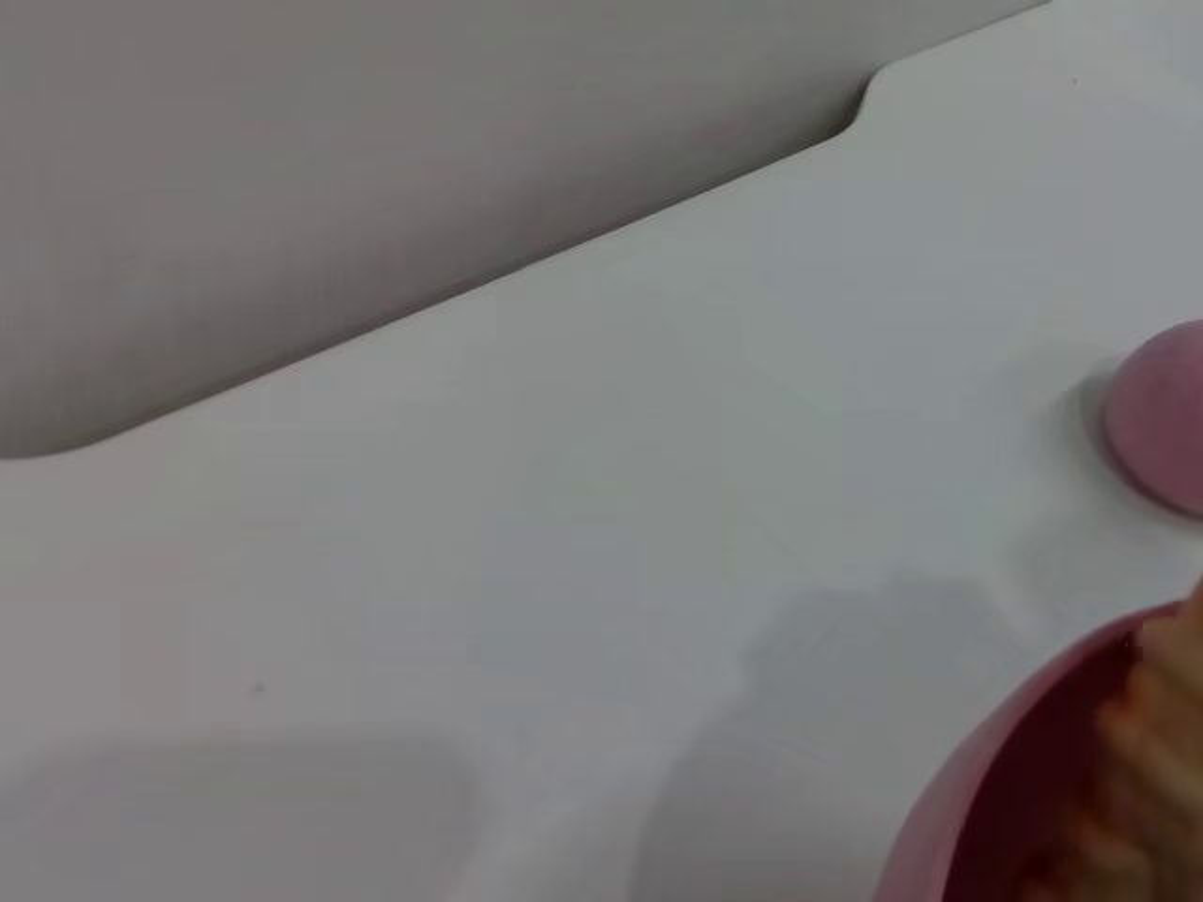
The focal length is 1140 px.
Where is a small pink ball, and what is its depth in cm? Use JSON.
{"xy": [1155, 399], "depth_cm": 34.8}
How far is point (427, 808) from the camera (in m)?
0.26
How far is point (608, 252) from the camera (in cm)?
39.0
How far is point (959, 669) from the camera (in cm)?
30.8
